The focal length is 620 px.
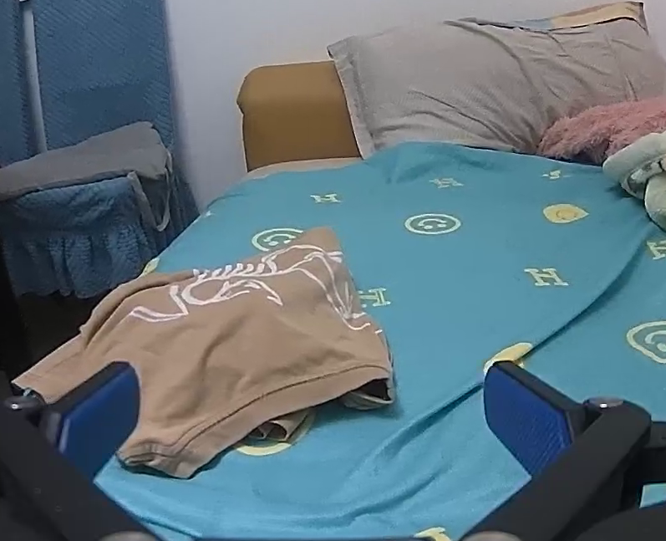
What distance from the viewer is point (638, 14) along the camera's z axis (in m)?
1.163

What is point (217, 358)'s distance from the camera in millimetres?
453

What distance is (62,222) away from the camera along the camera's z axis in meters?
1.114

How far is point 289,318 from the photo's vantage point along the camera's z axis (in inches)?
18.78

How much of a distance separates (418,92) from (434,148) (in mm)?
154

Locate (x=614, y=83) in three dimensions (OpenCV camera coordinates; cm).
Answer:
(55.7, -35.8, 109.2)

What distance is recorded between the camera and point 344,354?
455mm

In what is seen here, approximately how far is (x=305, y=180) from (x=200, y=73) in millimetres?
546

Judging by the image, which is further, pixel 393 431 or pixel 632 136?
pixel 632 136

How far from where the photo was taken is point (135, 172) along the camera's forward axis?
1145 mm

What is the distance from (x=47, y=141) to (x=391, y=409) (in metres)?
1.330

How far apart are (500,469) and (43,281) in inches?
42.14

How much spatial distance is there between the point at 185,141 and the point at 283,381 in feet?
3.788

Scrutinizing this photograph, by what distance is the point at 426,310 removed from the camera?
596mm

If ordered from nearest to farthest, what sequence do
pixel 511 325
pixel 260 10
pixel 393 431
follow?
pixel 393 431 → pixel 511 325 → pixel 260 10

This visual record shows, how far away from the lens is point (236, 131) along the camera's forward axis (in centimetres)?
144.5

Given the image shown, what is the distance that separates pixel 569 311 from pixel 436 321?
133 millimetres

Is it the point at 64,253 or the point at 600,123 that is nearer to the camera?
the point at 600,123

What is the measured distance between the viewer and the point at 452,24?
3.851 ft

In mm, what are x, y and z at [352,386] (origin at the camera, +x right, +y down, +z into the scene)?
(14, 84, 442)

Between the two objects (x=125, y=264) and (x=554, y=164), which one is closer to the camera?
(x=554, y=164)

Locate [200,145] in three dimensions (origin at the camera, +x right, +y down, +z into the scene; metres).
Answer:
(-0.323, -0.305, 1.476)

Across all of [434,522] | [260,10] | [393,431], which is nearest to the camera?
[434,522]
